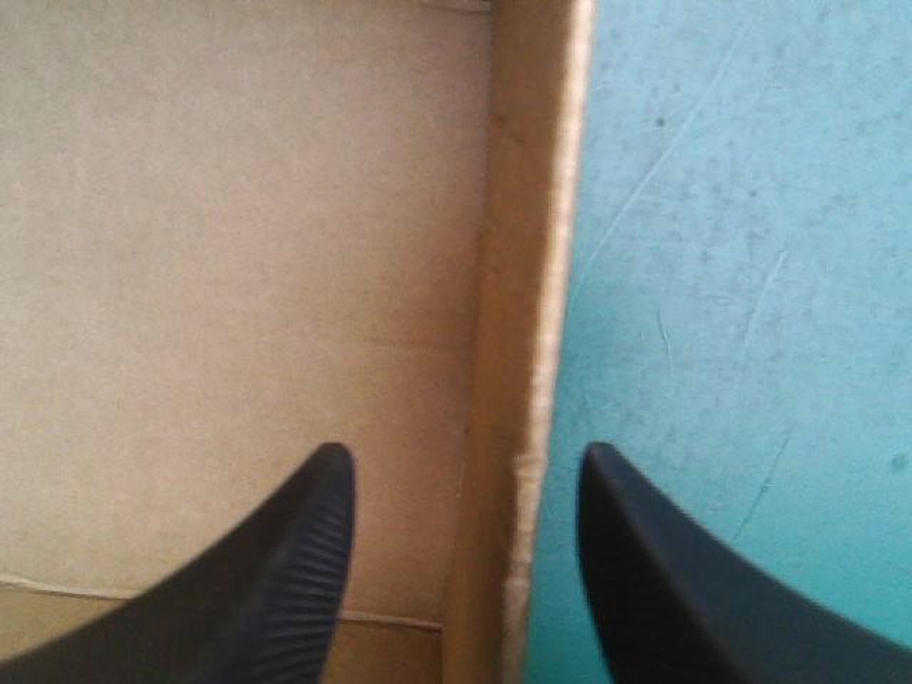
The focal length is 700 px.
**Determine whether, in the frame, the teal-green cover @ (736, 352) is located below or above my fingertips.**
Above

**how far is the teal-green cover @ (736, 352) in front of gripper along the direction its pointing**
Roughly 7.6 centimetres

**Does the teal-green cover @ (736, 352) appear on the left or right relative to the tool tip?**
Right

